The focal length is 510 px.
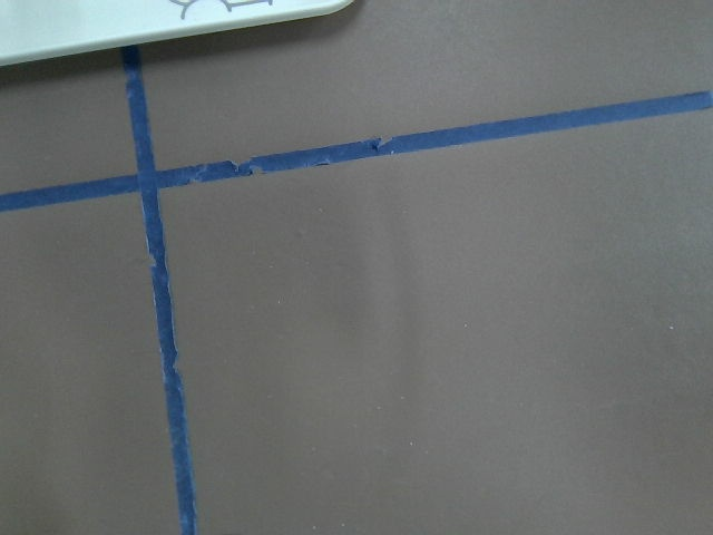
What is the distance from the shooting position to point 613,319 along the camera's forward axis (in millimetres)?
289

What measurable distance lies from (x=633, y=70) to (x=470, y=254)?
143 mm

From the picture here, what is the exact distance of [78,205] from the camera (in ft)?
0.947

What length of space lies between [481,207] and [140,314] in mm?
200

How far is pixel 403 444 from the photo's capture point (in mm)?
284

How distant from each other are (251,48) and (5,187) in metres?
0.159

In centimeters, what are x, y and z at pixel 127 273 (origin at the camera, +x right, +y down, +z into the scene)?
(-12.8, 0.4, 28.7)

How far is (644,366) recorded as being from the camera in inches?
11.34

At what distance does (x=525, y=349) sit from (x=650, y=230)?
9.8 cm

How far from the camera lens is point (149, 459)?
282mm

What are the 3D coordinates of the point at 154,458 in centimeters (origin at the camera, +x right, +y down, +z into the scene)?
(-11.2, 10.6, 28.2)

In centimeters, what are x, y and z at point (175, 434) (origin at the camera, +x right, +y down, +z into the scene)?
(-10.0, 9.2, 28.3)

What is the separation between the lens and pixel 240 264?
288mm

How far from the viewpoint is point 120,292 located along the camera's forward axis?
0.286 meters

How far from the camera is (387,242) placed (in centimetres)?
29.0

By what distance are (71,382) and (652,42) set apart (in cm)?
38.1

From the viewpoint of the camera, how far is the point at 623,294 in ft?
0.951

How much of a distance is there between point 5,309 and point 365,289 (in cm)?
20.1
